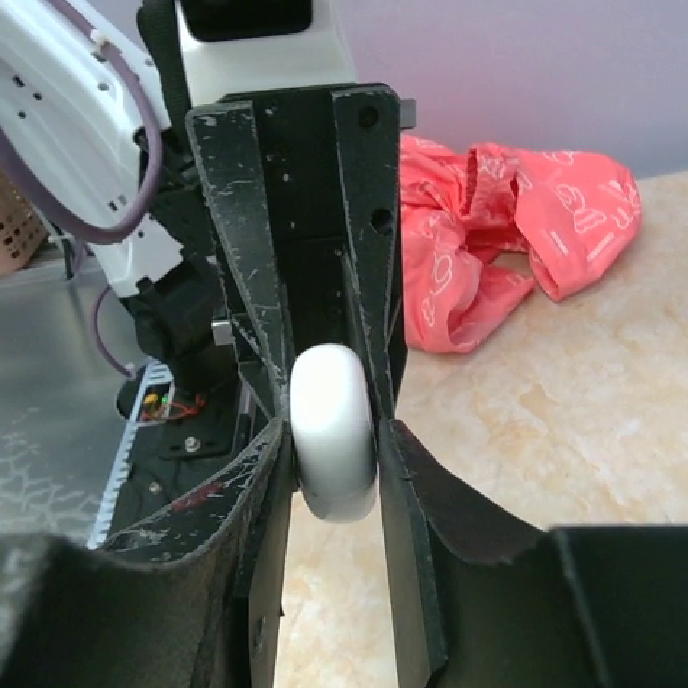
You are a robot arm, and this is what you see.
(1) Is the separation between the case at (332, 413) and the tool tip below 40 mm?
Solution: Yep.
